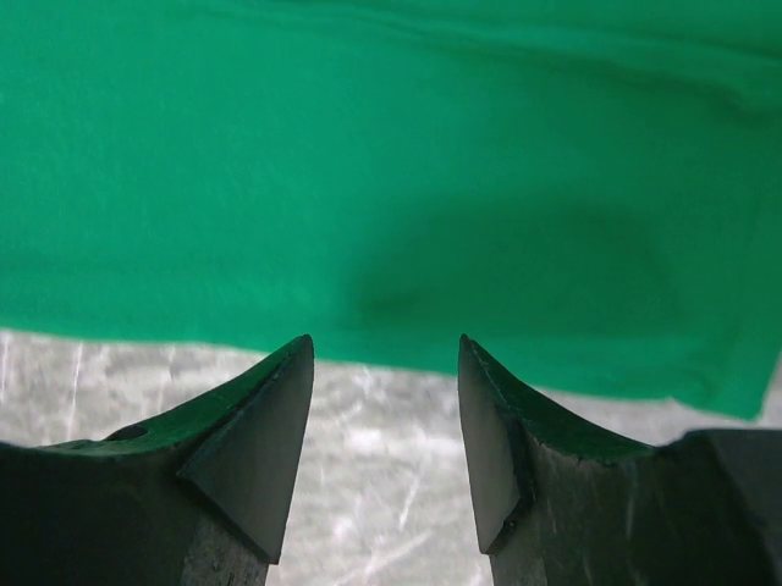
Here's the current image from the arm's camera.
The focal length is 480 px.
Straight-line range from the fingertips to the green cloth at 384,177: 2.2 inches.
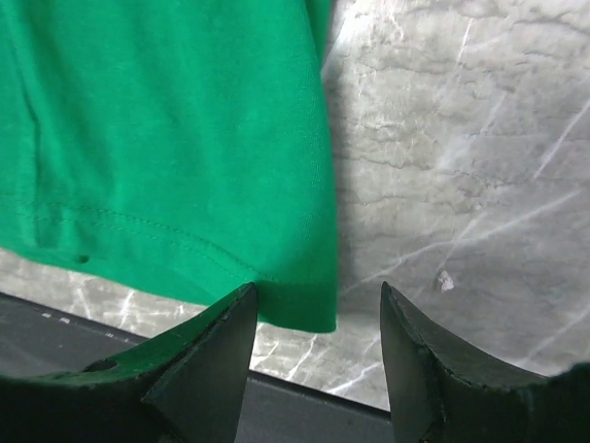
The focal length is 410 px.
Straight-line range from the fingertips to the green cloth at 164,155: 3.1 inches.
